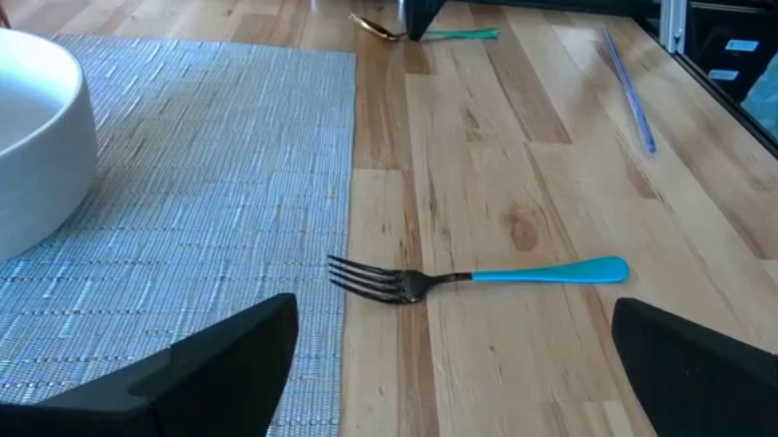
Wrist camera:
Query: Side offset from my fingertips to the blue-handled fork at 473,278? (in millimeters)
Result: 16 mm right
Query: how far ahead of the gripper tips is the blue-handled fork at 473,278 along its axis
(in millimeters)
Result: 124 mm
